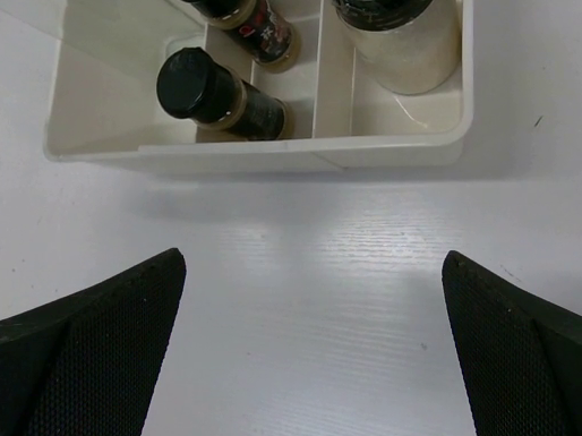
What's the straight distance from the surface at 156,227 over to the whitish black-capped jar at pixel 401,19? A rough figure will do.
27 cm

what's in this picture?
a white divided plastic tray holding a few black-capped jars sits on a pale surface, with two dark gripper fingers in the foreground.

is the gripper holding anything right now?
nothing, it's open and empty

Not the pixel distance, the real one: how far is the white three-compartment rectangular plastic tray at pixel 297,148 from the surface at 310,163? A rough figure will do.
5 cm

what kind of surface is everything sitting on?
it's a smooth, whitish surface with some scuffs and small marks.

